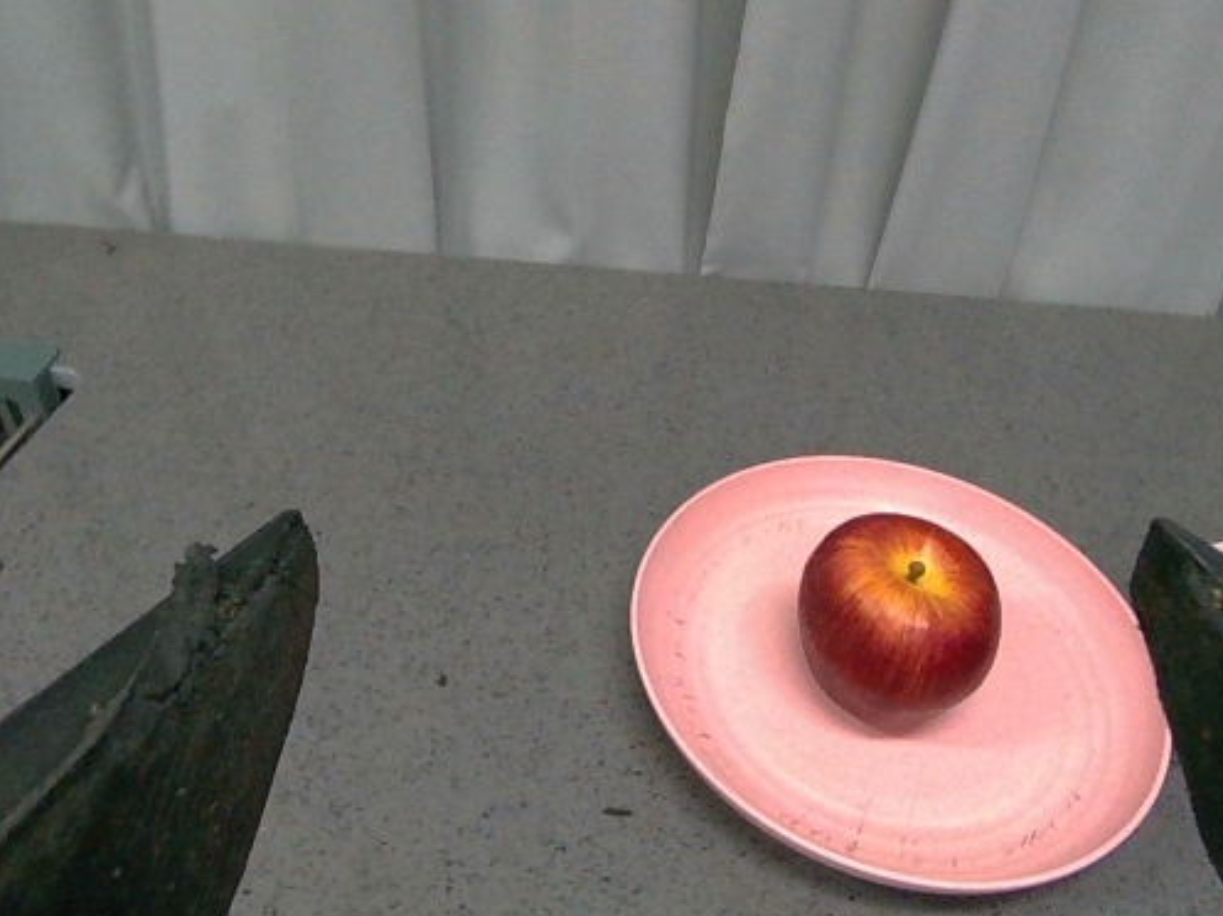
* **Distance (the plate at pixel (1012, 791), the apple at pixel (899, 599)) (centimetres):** 9.3
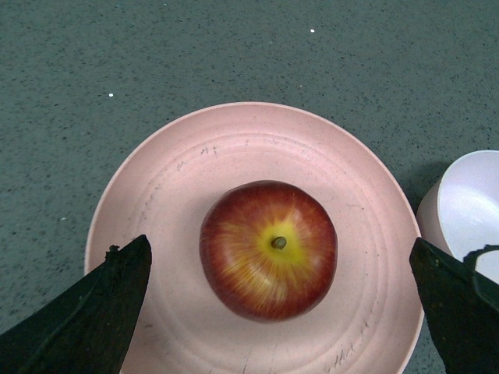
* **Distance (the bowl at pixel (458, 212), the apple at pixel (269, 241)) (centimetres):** 19.7
